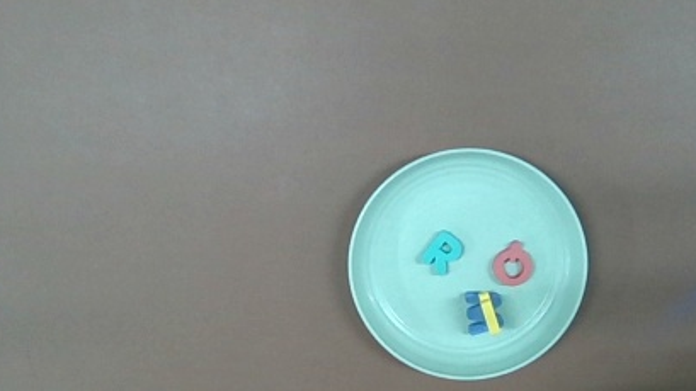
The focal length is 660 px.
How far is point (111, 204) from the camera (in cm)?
59.8
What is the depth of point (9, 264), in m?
0.62
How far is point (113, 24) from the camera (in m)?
0.57
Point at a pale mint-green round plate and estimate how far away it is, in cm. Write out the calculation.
Pixel: (484, 196)
Opposite edges: (349, 264), (586, 264)
Size in the image = 586 - 349 = 237 px
Actual size ≈ 19.8 cm
Depth = focal length * actual size / size in the image = 660 * 19.8 / 237 = 55.1 cm
